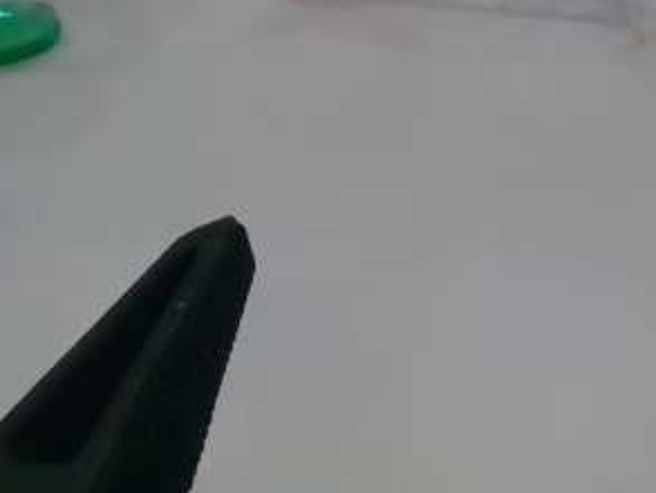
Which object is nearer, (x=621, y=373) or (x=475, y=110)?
(x=621, y=373)

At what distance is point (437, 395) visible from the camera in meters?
0.264

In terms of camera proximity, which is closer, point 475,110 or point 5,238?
point 5,238

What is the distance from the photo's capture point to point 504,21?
1.603ft

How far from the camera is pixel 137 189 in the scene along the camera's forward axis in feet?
1.197

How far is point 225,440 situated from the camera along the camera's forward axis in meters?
0.258

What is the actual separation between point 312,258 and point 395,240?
0.123 feet

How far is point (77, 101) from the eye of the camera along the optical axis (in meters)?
0.425

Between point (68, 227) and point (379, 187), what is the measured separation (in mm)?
138

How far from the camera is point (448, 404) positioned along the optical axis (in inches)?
10.24

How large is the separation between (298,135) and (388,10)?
0.160 meters

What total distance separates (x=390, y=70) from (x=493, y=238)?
0.160 m

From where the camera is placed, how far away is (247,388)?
0.896 feet

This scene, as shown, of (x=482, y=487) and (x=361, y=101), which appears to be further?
(x=361, y=101)

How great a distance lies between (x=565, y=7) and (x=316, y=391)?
1.145 feet

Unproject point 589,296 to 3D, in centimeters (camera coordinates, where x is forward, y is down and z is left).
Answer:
(29.4, 2.1, -11.1)

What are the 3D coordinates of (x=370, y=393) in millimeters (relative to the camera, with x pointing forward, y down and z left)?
(267, 54, -16)

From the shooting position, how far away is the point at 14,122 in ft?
1.348

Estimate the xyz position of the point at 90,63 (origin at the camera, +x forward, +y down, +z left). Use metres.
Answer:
(0.456, -0.104, 0.132)

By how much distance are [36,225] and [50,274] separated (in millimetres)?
34

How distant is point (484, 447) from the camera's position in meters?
0.246

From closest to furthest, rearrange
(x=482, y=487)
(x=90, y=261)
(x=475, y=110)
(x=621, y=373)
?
(x=482, y=487)
(x=621, y=373)
(x=90, y=261)
(x=475, y=110)

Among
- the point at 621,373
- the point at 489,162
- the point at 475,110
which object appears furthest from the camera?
the point at 475,110
